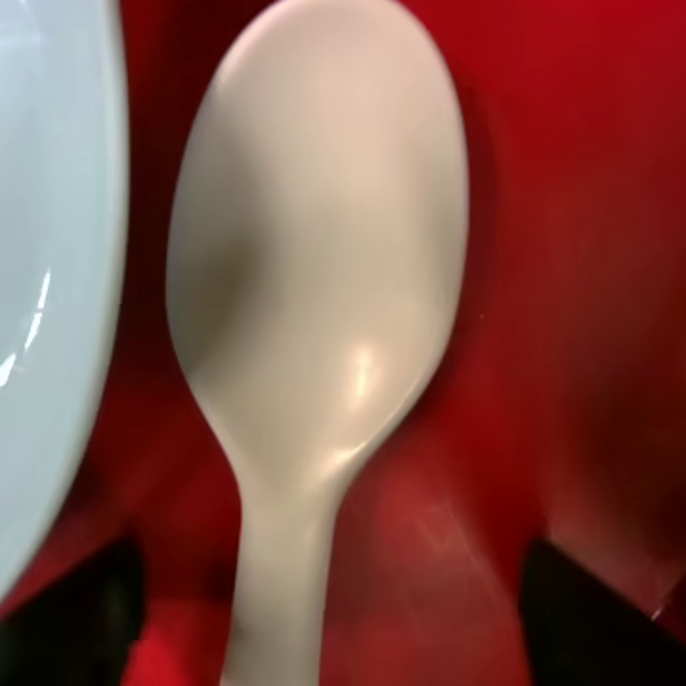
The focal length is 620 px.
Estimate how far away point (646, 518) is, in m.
0.093
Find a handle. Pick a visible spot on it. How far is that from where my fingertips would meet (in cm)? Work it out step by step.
Where the fingertips would meet: pixel (327, 568), depth: about 9.5 cm
Handle: pixel (272, 658), depth: about 8.8 cm
Forward = object depth - fingertip depth = 8.8 - 9.5 = -0.7 cm
Right of the fingertips: about -0.8 cm
Down from the fingertips: about 1.0 cm
Straight-line distance = sqrt(forward^2 + right^2 + down^2) = sqrt((-0.7)^2 + (-0.8)^2 + 1.0^2) = 1.5 cm
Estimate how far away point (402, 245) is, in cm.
7.1
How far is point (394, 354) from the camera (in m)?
0.075
